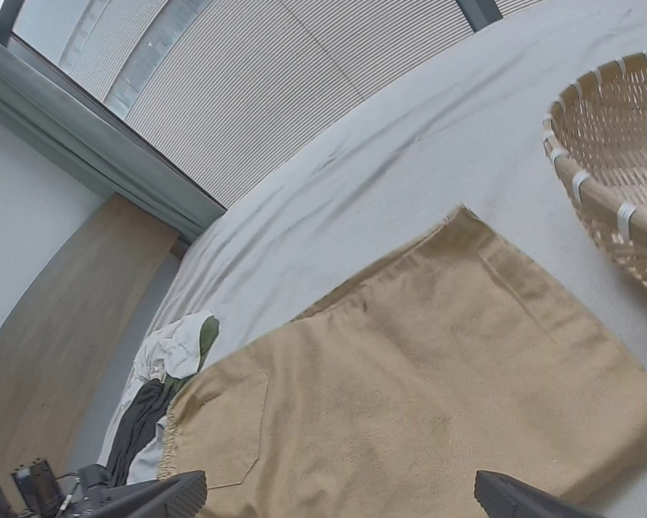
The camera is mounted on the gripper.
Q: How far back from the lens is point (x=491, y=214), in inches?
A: 10.1 inches, roughly.
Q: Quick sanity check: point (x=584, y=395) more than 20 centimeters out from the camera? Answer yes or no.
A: No
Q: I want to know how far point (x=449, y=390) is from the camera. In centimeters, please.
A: 17.1 centimeters, roughly.
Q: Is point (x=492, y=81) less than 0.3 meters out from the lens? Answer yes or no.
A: No
